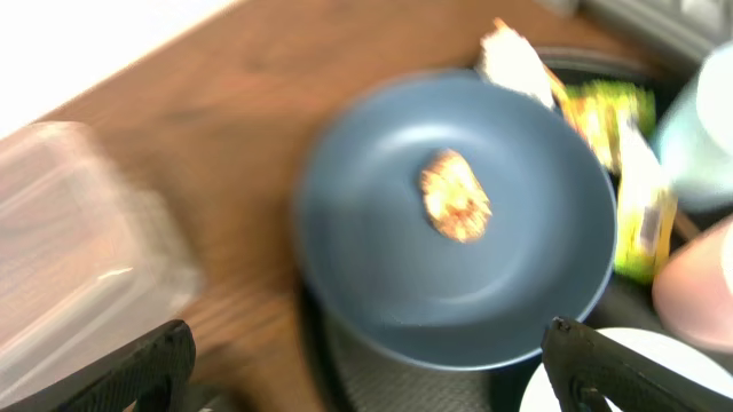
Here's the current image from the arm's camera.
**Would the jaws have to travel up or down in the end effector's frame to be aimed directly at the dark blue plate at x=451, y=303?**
It's down in the gripper's frame.

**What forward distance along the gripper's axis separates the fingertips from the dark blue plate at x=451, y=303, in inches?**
Roughly 5.1 in.

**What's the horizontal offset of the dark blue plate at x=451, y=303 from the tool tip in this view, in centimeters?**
Approximately 5.7 cm to the right.

